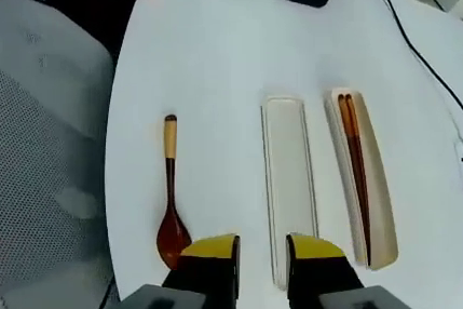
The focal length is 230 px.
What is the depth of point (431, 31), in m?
0.44
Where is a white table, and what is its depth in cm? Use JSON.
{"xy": [214, 43], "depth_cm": 32.1}
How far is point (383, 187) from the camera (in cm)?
25.1
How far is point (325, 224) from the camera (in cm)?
24.6
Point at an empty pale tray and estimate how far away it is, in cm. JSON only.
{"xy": [289, 173], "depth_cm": 26.4}
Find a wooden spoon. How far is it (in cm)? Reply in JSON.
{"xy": [171, 197], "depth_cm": 23.3}
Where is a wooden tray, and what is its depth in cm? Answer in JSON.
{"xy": [382, 205], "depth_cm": 24.7}
